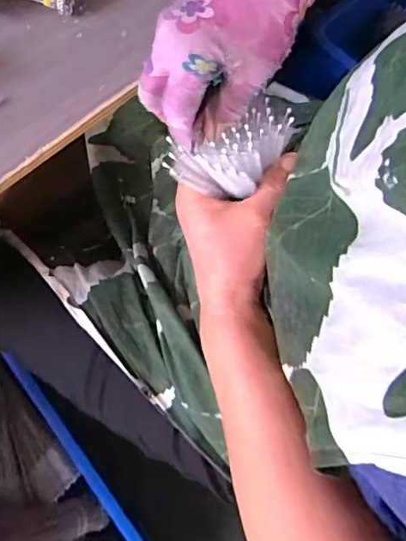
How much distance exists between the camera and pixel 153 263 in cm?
50.7

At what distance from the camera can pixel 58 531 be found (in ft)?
2.42

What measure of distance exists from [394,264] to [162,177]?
329 mm

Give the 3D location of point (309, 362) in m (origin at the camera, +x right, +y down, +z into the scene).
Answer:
(0.048, 0.039, 0.284)

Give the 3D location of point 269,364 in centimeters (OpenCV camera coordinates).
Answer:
(3.4, 5.1, 34.5)

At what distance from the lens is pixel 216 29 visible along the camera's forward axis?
26.0 centimetres

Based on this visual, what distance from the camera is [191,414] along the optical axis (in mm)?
448

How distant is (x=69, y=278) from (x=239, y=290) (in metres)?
0.21

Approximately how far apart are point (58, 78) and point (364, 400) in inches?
12.84

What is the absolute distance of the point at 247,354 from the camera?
0.34 m

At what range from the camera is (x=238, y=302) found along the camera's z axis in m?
0.35

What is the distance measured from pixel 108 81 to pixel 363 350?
0.29m

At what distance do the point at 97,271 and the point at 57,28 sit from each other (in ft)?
0.81

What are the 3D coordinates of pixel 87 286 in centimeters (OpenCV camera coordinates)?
(-11.6, 1.2, 48.3)

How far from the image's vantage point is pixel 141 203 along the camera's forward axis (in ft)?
1.80

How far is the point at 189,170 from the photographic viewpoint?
349 mm

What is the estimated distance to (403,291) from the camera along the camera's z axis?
0.787 ft
